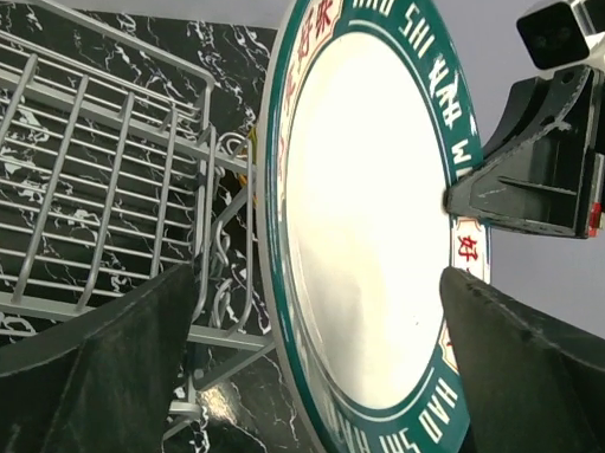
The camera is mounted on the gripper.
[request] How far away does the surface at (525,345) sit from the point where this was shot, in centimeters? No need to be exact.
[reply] 8 cm
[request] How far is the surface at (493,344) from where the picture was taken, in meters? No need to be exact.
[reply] 0.10 m
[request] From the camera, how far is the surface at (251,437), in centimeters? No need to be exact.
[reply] 49 cm
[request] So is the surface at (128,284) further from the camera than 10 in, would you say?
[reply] yes
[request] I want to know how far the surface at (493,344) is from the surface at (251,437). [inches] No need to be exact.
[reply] 18 in
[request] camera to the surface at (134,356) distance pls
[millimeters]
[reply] 96 mm
